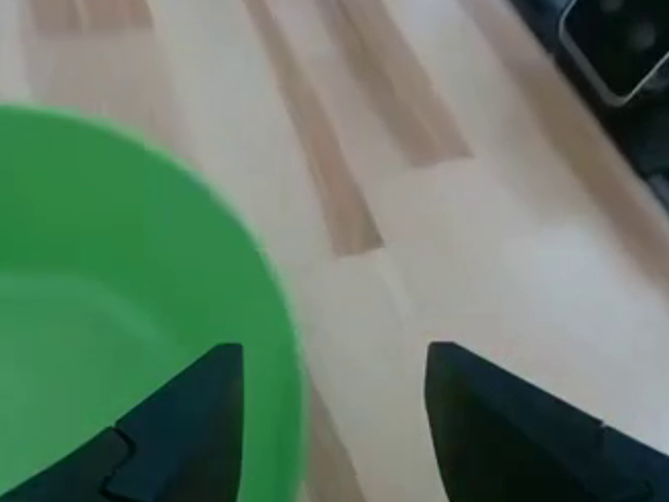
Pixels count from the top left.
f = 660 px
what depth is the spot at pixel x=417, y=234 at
That's 8 inches.
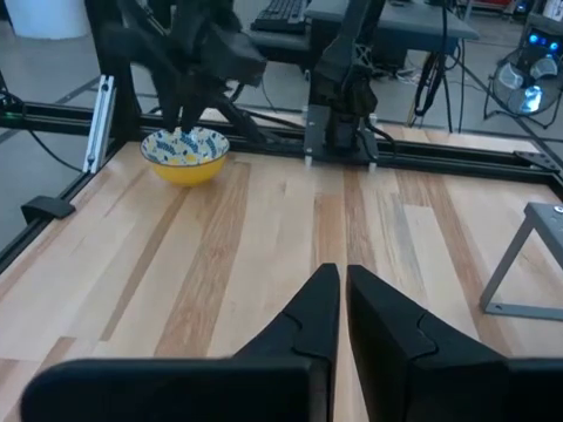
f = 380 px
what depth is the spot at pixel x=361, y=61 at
That's 22 inches.
